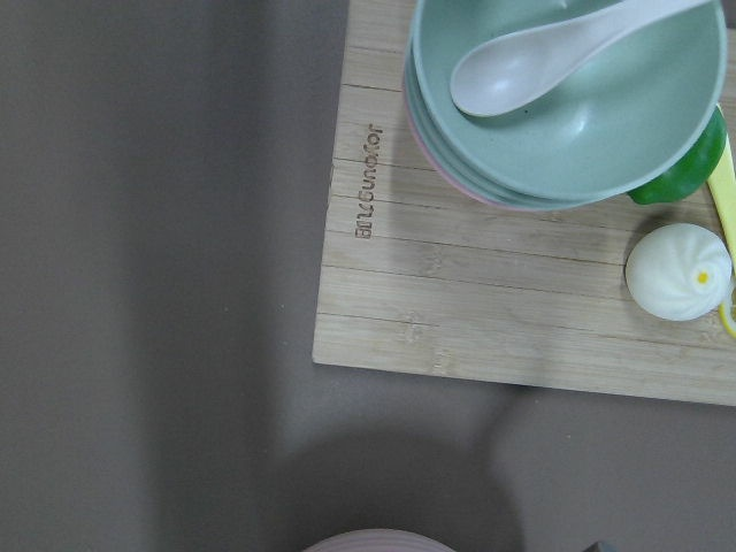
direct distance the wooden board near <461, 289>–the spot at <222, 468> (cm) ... 20
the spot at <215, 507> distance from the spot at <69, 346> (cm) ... 15
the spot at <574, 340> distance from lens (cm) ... 35
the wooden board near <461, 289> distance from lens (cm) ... 34
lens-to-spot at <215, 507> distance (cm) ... 37
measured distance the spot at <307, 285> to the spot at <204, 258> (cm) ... 7
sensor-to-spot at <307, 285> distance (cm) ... 35
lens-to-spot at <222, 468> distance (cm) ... 36
